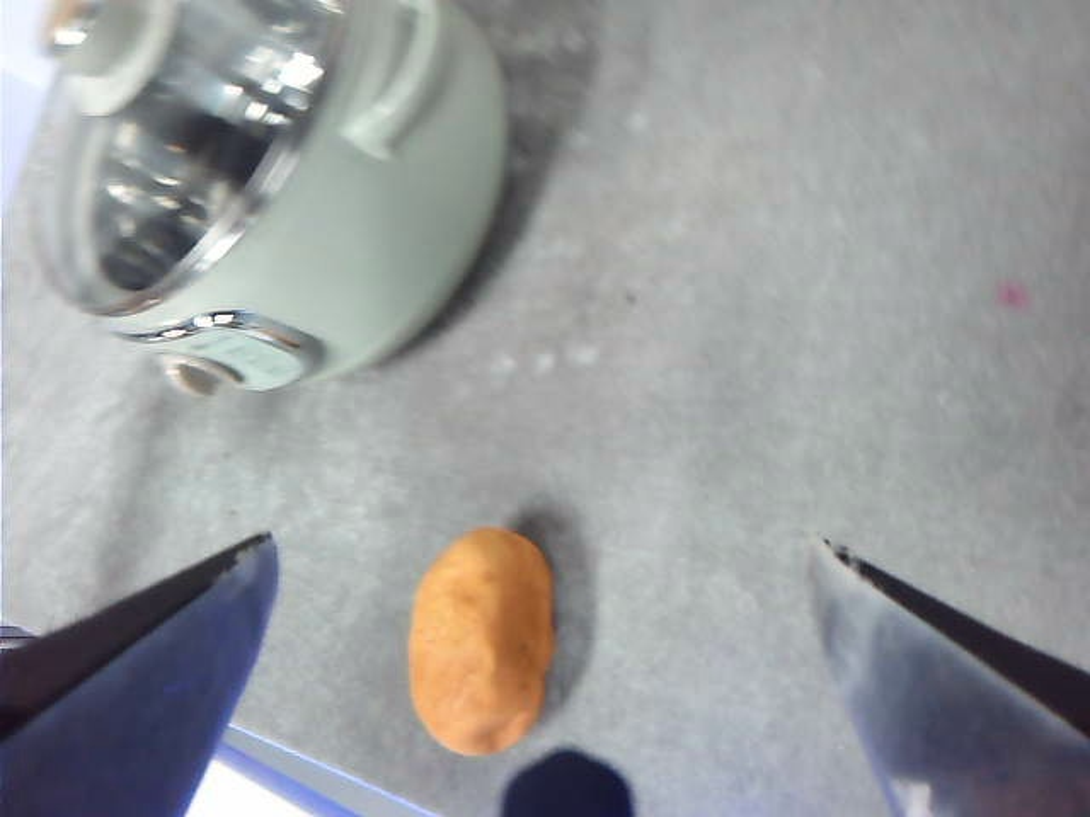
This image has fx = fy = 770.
[INFO] gripper opening for the potato: 65 millimetres
[INFO] the potato measured length: 93 millimetres
[INFO] the pot distance from lens: 327 millimetres
